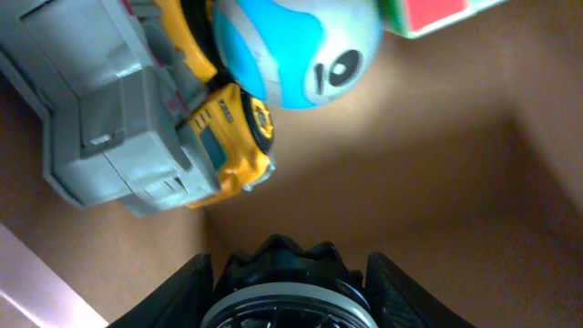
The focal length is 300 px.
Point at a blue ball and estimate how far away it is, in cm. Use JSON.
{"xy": [298, 45], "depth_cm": 8.6}
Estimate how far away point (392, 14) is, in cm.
8.8
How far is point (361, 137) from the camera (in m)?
0.162
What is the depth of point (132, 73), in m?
0.089
